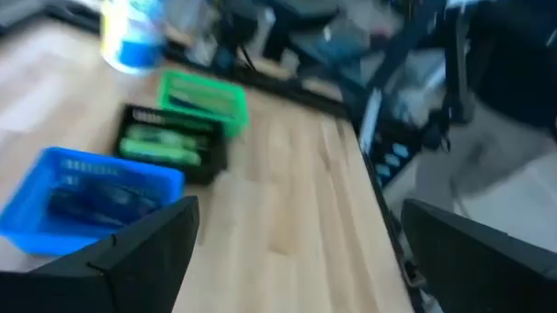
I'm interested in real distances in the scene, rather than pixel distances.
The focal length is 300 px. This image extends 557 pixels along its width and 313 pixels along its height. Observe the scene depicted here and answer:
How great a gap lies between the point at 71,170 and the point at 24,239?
10.2 cm

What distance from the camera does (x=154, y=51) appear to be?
0.605 meters

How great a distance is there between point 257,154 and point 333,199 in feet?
0.549

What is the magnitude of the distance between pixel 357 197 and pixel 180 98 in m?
0.401

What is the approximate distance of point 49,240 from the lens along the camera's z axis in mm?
277

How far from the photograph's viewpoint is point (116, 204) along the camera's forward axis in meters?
0.372

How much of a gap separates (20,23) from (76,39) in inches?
3.70

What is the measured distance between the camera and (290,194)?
1.742ft

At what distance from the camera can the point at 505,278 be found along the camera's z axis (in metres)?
0.066

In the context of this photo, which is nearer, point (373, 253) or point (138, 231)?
point (138, 231)

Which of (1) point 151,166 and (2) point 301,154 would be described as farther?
(2) point 301,154

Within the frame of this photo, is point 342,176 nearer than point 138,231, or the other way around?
point 138,231

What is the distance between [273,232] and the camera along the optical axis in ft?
1.502

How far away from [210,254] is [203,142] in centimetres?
18.1

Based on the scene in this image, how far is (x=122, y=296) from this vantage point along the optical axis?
0.203 ft

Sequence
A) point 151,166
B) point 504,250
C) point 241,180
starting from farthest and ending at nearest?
point 241,180, point 151,166, point 504,250

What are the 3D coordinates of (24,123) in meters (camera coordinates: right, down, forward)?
(-0.378, -0.049, 0.433)

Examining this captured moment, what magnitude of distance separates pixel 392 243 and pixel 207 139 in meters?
0.366

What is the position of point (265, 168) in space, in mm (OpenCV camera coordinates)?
(-25, 22, 558)

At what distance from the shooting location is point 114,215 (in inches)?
14.60

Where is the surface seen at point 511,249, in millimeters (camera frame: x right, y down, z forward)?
(54, 21, 69)

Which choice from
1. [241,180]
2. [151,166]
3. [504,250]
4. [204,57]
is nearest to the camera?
[504,250]

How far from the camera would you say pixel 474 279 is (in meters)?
0.074
